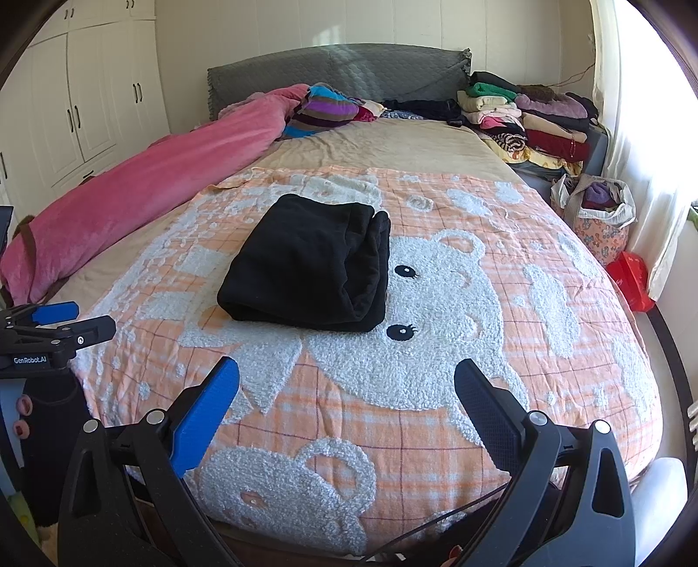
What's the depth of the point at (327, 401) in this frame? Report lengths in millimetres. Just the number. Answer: 246
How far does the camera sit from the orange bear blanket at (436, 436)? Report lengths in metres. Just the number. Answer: 0.215
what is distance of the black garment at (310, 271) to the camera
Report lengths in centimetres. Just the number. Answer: 29.7
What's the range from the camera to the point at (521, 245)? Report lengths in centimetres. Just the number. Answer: 42.2
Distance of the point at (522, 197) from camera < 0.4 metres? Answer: No.
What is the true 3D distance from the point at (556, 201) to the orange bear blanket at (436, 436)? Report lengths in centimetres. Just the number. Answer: 154.8
